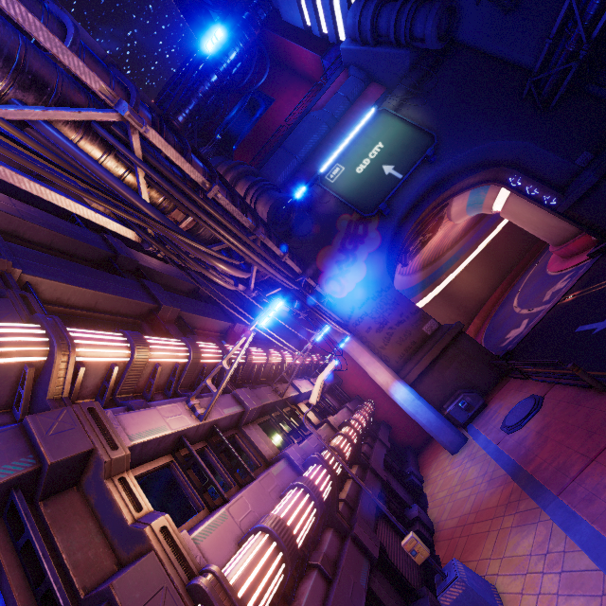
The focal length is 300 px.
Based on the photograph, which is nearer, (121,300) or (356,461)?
(121,300)

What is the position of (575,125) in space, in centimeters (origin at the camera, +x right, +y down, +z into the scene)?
(1781, -1162, 1983)

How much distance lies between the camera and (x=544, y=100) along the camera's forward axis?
65.8 ft

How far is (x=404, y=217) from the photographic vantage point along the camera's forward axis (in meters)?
24.2

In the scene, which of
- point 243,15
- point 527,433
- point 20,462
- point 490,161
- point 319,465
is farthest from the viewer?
point 243,15

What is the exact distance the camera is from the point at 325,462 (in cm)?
821

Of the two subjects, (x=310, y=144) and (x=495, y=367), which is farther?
(x=310, y=144)

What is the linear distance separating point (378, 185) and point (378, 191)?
1.75ft

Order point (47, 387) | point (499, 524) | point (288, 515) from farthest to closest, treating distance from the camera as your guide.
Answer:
point (499, 524), point (288, 515), point (47, 387)

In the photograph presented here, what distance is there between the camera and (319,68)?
36.2 metres

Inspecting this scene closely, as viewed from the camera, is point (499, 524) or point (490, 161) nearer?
point (499, 524)

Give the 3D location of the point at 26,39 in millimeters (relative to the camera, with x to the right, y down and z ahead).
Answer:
(-3899, -3712, 4266)

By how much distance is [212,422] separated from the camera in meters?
7.25

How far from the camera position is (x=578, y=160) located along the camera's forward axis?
1941 centimetres

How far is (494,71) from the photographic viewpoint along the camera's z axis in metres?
22.1

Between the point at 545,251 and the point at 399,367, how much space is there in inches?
1790

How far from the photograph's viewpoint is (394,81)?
25516 millimetres

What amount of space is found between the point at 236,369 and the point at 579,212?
2617 cm

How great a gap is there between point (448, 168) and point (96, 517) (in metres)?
26.5

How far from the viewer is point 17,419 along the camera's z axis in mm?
4504

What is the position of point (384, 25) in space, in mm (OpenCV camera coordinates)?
(6103, -20708, 22578)

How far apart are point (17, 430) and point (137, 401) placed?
247 centimetres

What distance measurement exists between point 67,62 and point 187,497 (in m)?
7.40
